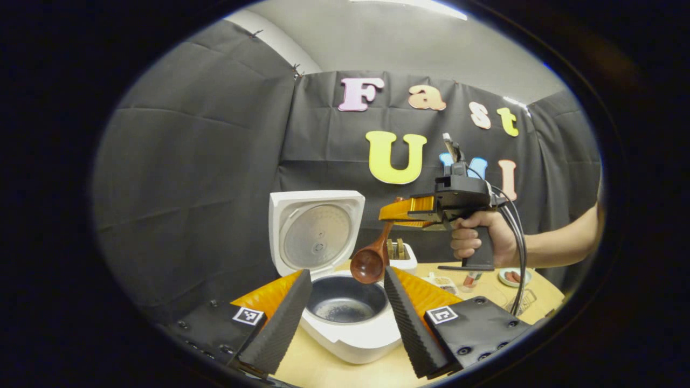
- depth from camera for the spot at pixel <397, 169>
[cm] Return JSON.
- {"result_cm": 95}
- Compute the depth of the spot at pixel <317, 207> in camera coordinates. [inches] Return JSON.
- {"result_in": 15}
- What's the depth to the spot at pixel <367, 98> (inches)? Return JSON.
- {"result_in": 37}
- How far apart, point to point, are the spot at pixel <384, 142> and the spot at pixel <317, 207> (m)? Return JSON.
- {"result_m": 0.72}
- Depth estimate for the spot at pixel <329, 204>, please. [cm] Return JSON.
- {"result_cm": 40}
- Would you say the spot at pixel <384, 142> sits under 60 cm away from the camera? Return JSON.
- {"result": false}
